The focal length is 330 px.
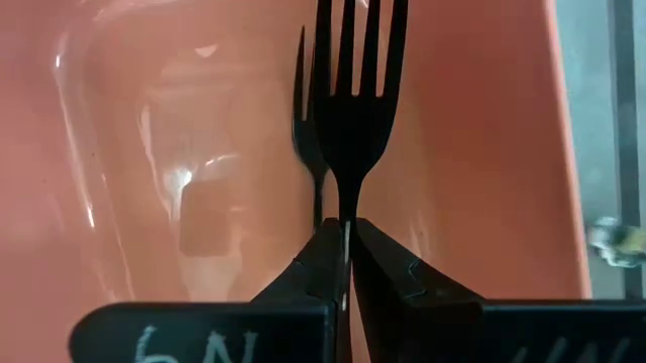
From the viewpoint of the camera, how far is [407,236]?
159 millimetres

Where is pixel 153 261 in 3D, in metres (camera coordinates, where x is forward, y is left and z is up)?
(0.146, 0.075, -0.037)

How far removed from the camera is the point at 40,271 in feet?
0.47

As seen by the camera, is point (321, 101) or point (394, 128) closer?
point (321, 101)

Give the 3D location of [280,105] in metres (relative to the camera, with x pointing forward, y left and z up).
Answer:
(0.150, 0.019, 0.034)

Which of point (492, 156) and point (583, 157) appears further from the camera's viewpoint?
point (583, 157)

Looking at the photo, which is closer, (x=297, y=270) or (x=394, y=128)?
(x=297, y=270)

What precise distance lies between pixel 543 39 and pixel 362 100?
0.05 metres

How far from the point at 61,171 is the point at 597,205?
26.4cm

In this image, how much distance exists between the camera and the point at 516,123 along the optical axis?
3.97 inches

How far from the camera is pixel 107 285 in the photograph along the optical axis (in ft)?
0.47

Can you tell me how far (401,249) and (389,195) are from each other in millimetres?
77

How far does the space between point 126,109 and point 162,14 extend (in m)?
0.04

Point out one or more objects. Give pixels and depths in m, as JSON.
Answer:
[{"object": "dark fork", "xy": [348, 92], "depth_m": 0.106}]

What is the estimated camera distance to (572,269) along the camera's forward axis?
3.80 inches

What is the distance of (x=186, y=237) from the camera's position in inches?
5.82

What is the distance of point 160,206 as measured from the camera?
5.76 inches

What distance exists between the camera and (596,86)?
170mm
